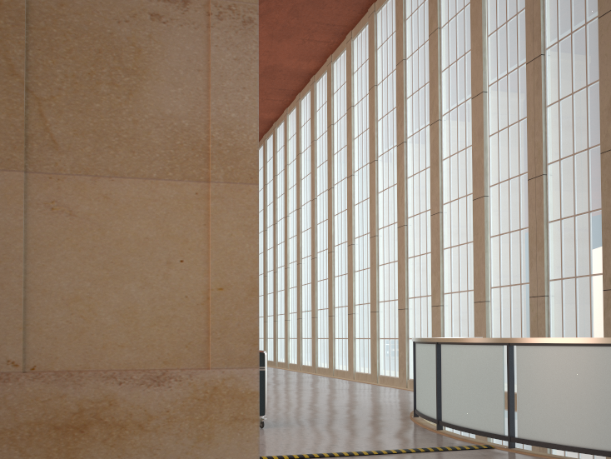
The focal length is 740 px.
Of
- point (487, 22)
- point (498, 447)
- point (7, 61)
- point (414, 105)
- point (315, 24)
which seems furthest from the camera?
point (315, 24)

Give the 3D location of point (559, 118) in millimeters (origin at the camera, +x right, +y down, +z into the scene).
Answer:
(7145, -3084, 21061)

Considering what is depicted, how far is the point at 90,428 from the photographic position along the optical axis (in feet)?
24.8

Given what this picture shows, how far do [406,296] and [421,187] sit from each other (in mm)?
4487

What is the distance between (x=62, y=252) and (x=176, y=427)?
7.24 feet

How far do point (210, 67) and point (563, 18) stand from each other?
15.7m

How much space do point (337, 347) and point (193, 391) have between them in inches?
1252

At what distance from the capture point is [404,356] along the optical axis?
3032 centimetres

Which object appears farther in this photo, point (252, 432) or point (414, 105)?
point (414, 105)

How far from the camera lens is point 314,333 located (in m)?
43.0

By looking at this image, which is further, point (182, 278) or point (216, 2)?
point (216, 2)

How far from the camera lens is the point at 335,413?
16.9 m

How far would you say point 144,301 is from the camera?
312 inches

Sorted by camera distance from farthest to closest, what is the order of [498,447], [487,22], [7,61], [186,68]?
[487,22] → [498,447] → [186,68] → [7,61]

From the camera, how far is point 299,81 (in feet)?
151

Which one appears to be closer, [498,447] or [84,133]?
[84,133]

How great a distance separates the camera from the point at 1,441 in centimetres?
731

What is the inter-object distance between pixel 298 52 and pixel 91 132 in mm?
34772

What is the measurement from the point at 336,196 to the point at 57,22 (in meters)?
32.6

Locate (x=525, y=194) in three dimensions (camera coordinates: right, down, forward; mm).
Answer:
(6689, -1048, 22536)

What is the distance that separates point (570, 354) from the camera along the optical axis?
10465mm

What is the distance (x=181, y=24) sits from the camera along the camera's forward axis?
848cm

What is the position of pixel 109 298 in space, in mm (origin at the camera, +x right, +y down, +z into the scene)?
(-2087, 737, 7842)
